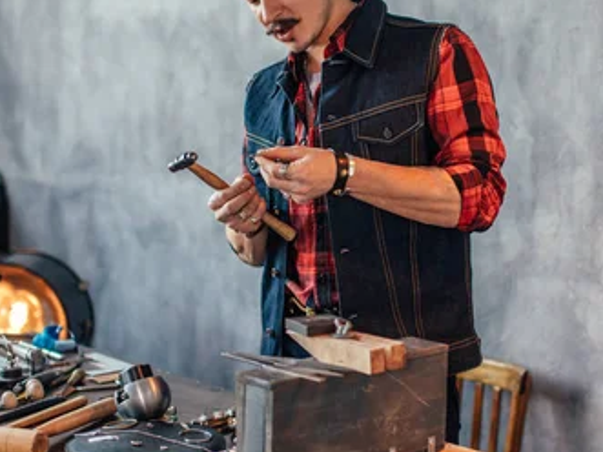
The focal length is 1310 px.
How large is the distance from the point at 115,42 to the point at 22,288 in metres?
1.04

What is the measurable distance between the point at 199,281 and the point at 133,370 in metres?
1.95

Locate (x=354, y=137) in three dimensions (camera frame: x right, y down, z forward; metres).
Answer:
(0.11, -0.19, 2.79)

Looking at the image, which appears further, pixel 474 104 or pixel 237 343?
pixel 237 343

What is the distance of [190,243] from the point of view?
492cm

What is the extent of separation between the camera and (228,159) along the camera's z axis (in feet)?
15.4

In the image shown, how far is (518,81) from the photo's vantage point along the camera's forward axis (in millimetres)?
3701

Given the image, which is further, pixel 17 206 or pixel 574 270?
pixel 17 206

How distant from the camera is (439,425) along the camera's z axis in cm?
248

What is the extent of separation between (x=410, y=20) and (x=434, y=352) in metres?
0.83

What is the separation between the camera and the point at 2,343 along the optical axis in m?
3.73

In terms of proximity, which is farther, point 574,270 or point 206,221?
point 206,221

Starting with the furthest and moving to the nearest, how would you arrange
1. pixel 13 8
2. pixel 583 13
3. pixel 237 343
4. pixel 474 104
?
pixel 13 8 → pixel 237 343 → pixel 583 13 → pixel 474 104

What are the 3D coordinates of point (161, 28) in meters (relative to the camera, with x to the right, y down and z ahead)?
(-0.52, -0.74, 4.93)

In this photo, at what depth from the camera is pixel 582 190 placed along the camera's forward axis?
3559 millimetres

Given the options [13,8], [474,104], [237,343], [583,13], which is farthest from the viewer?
[13,8]

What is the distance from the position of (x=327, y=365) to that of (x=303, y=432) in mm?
146

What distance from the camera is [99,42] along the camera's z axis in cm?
525

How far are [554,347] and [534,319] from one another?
0.10 m

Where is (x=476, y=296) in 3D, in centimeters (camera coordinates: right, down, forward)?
(52, 21, 389)

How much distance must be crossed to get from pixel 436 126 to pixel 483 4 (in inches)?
44.7

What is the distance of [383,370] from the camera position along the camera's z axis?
2340 mm

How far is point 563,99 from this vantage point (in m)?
3.58
